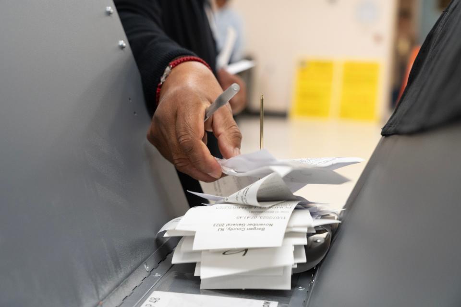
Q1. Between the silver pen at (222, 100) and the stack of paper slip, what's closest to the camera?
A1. stack of paper slip

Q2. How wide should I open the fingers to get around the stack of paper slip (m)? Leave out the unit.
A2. 0.153

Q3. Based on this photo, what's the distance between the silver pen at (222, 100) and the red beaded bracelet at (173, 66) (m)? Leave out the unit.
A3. 0.144

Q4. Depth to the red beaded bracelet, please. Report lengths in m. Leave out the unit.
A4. 0.884

